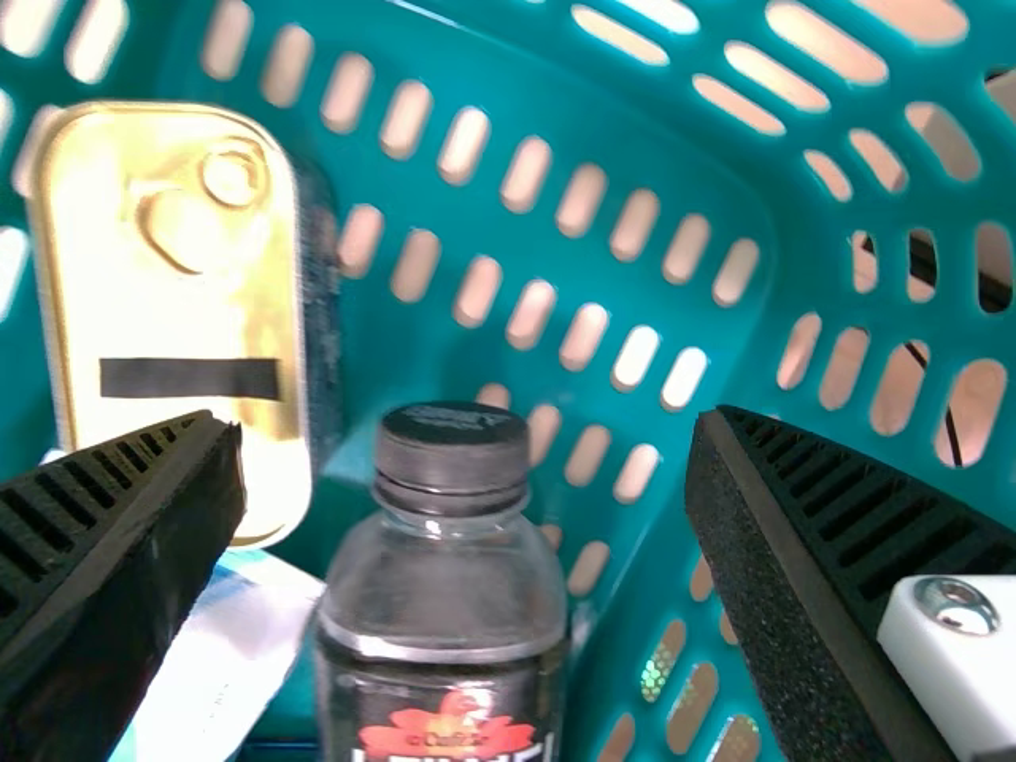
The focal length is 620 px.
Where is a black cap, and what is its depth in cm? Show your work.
Location: (453, 459)
Opposite edges: (377, 459), (527, 459)
Span in pixels = 527 - 377 = 150 px
True span ~ 3.7 cm
Depth = focal length * true span / span in pixels = 620 * 3.7 / 150 = 15.3 cm
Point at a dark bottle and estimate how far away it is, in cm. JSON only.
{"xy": [442, 643], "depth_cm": 14.0}
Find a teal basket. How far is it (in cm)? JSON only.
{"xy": [629, 215], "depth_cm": 18.7}
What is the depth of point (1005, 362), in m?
0.120
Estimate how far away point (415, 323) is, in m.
0.190
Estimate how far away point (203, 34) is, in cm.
17.0
